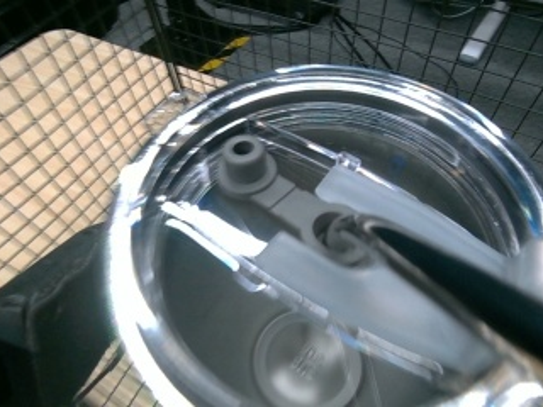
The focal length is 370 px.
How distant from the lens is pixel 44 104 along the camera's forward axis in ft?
1.313

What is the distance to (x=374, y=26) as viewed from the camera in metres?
1.516

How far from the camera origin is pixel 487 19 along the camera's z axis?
1.474 metres

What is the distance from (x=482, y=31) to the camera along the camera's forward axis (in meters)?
1.428

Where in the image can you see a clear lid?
[335,246]

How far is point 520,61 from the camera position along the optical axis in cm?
134.5
